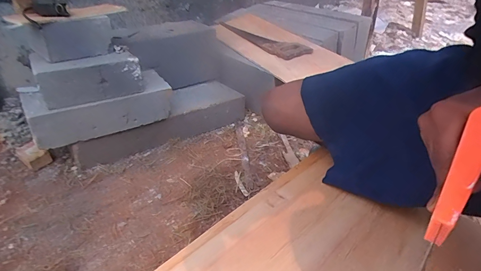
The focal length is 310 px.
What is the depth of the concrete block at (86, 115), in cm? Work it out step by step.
Edge pixels: (26, 120), (172, 93)
Real size ≈ 42.7 cm
Size in the image = sqrt((172 - 26)^2 + (120 - 93)^2) = 148 px
Distance from the camera = focal length * real size / size in the image = 310 * 42.7 / 148 = 89.4 cm
